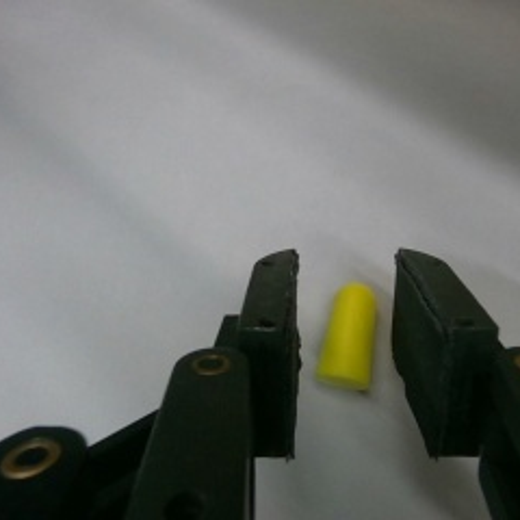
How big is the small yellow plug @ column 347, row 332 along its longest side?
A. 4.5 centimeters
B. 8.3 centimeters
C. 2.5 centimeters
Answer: C
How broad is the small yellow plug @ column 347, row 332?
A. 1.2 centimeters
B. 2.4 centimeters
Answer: A
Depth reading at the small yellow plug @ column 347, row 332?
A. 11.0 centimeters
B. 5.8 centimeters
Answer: A
